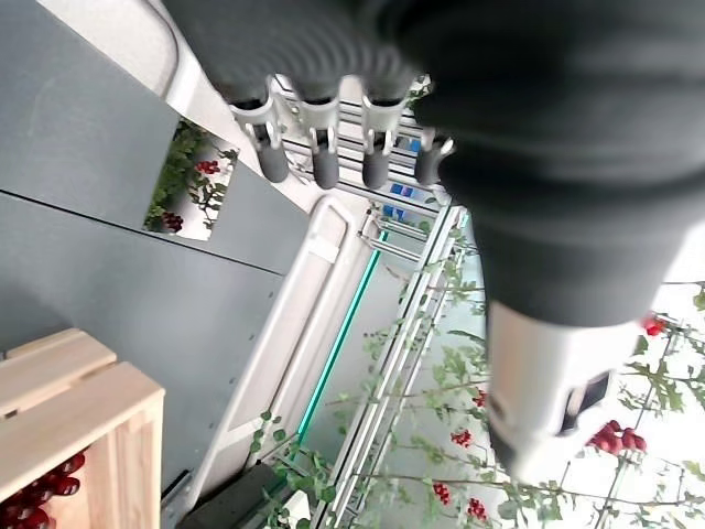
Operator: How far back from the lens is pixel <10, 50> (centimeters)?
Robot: Estimated at 27.1cm.
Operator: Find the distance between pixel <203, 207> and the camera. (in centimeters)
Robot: Somewhere near 51.0cm.
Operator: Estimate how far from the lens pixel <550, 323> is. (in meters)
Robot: Its depth is about 0.063m.
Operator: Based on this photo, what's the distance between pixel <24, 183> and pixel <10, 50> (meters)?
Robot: roughly 0.108m
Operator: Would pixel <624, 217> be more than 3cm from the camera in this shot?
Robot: yep
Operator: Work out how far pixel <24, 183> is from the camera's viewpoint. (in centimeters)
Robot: Approximately 31.4cm.
